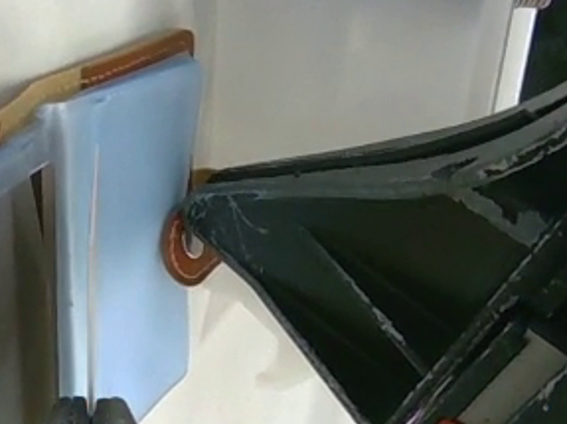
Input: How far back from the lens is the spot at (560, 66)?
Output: 0.555 meters
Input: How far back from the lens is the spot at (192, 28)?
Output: 0.241 meters
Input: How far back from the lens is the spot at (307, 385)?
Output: 0.483 meters
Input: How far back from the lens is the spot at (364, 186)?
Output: 0.195 meters
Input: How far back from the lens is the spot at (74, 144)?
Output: 0.166 meters
